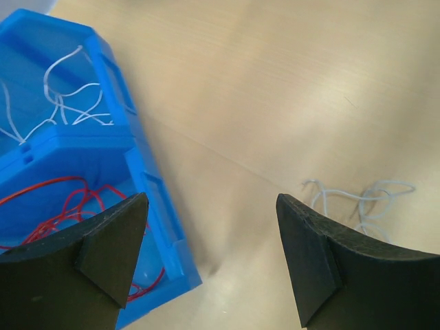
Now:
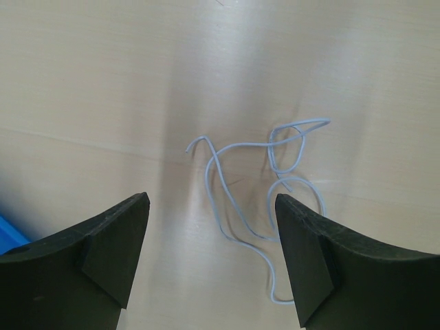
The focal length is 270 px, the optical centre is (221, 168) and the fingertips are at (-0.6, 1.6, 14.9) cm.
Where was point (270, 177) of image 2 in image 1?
[355, 223]
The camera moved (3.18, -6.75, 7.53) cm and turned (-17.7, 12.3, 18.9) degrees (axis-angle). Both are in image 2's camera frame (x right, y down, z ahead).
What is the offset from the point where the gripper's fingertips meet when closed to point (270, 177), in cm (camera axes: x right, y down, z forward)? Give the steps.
In image 1: (355, 223)
Lens distortion: small
Corrected for the turn = (355, 223) rotated by (17.7, -12.3, -18.9) degrees = (286, 105)
Parallax in y = 105 - 177 = -72 px
Pixels from centre = 105 - 168 = -63 px
Depth = (focal length × move down - pixels from centre × move ahead) / parallax = (270 × (-6.75) - (-63) × 7.53) / (-72) = (-1822.5 - (-474.39)) / (-72) = -1348.11 / (-72) = 18.7 cm
Right of the camera = (x - centre x) × depth / focal length = (270 - 221) × 18.7 / 270 = 3.4 cm
Down from the camera = (y - centre y) × depth / focal length = (177 - 168) × 18.7 / 270 = 0.6 cm
From the fingertips = (right, down, depth) - fingertips = (3.4, 0.6, 18.7) - (-0.6, 1.6, 14.9) = (4.0, -1.0, 3.8) cm
Between the fingers? no
